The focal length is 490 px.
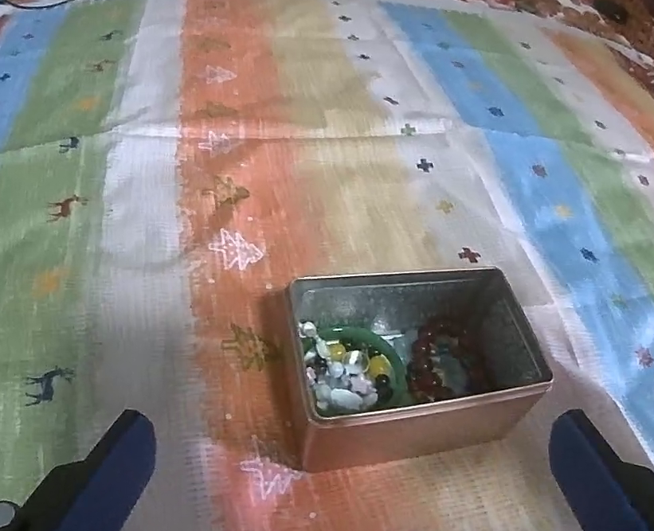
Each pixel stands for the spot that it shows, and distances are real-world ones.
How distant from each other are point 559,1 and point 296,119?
83.3 centimetres

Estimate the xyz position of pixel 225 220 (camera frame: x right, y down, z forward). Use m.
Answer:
(-0.080, -0.035, 0.380)

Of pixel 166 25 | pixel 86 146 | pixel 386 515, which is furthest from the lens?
pixel 166 25

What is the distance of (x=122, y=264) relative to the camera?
1.099 ft

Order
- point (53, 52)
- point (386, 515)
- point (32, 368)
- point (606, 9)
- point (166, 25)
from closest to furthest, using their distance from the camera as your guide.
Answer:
point (386, 515)
point (32, 368)
point (53, 52)
point (166, 25)
point (606, 9)

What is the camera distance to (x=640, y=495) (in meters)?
0.068

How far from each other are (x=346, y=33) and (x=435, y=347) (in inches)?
19.43

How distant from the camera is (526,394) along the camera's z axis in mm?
244

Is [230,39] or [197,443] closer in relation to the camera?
[197,443]

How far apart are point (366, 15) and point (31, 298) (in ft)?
2.032

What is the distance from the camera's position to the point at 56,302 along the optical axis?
0.305 m

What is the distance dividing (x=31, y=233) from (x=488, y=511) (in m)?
0.385

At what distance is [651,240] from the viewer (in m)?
0.463

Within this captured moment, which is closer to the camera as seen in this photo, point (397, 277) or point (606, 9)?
point (397, 277)

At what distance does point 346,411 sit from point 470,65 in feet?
1.787

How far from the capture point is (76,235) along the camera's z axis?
347mm

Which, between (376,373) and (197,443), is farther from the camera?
(376,373)

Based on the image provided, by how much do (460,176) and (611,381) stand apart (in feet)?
0.785

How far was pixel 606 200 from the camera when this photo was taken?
0.493m

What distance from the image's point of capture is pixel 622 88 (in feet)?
2.409

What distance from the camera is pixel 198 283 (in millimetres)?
334

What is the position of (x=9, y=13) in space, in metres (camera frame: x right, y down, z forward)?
(-0.515, -0.408, 0.590)

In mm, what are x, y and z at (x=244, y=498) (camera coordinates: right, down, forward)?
(-46, 126, 241)
